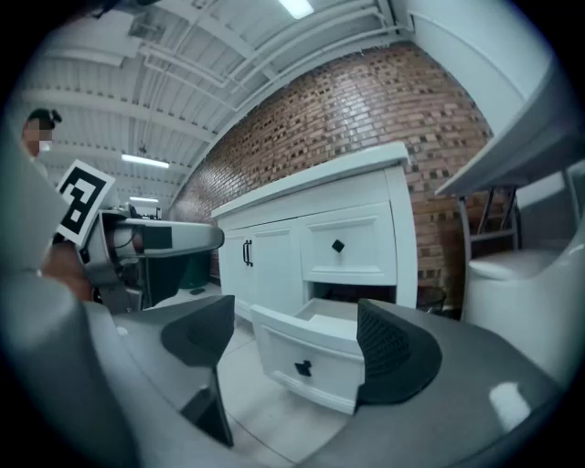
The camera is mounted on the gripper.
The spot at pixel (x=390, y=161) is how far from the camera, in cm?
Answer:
approx. 28.5 centimeters
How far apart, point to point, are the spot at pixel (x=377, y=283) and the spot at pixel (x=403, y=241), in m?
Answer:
approx. 0.129 meters
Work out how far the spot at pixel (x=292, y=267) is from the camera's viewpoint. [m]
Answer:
approx. 0.489 meters
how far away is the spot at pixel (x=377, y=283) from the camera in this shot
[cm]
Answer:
approx. 32.4 centimeters
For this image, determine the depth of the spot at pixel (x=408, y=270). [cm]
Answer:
approx. 28.2 centimeters
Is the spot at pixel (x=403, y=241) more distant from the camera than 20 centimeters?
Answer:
yes
